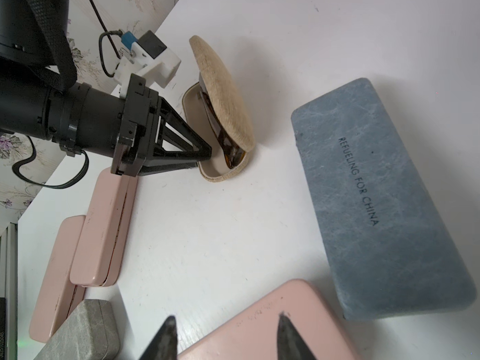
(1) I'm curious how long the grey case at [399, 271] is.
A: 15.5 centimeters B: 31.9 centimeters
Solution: A
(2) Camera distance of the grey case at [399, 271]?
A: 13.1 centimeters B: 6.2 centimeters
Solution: A
